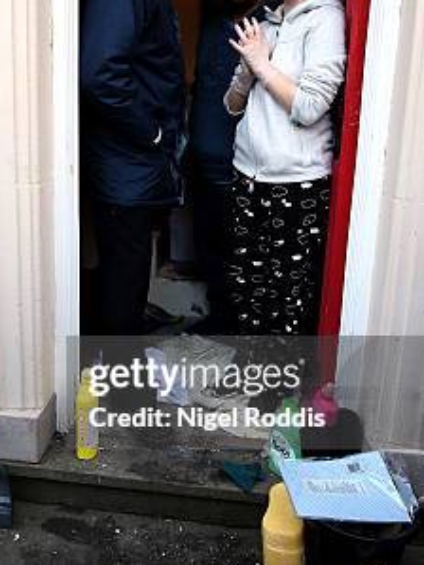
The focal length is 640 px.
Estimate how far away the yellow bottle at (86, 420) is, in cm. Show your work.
Edges: (86, 368), (86, 461)
Actual size: about 34.9 cm
Apparent size = 461 - 368 = 93 px
Depth = focal length * actual size / apparent size = 640 * 34.9 / 93 = 240.2 cm
